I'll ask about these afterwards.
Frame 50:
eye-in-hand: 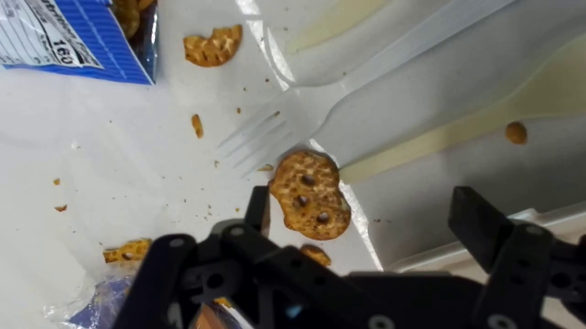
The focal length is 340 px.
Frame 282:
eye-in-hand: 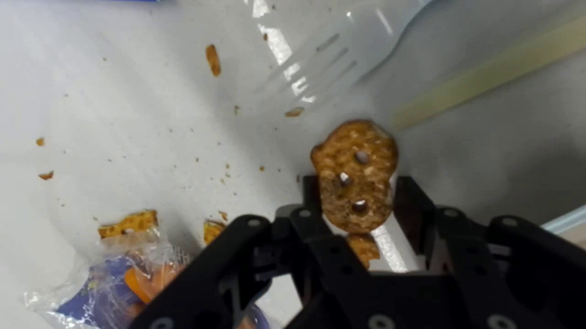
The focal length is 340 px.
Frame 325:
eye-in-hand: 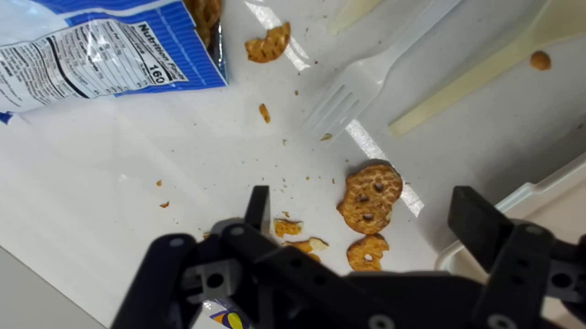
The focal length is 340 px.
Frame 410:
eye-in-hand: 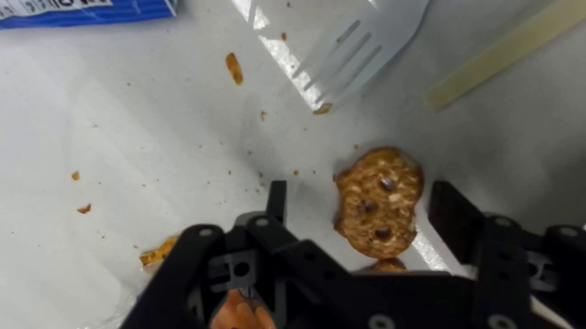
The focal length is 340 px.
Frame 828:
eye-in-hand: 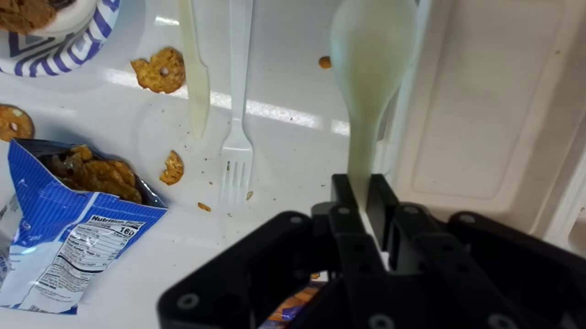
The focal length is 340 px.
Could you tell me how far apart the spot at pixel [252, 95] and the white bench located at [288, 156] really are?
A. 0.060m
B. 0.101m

A

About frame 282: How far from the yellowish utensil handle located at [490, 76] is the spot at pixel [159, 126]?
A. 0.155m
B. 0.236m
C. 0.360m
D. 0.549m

A

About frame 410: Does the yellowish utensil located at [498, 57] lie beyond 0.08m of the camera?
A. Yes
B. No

A

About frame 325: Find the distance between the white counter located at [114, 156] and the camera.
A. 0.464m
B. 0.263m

B

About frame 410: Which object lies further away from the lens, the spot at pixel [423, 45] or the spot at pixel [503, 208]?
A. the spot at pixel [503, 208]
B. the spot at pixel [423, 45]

A

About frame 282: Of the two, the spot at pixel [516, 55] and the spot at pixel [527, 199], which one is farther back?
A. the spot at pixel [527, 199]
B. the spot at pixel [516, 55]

A

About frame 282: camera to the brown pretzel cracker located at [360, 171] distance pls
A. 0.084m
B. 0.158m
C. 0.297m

B

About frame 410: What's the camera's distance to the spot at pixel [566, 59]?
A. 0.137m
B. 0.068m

A

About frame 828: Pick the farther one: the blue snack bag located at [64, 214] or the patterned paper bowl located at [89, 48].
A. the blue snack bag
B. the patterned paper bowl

A

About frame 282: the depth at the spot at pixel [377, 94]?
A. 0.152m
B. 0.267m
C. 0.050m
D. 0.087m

A

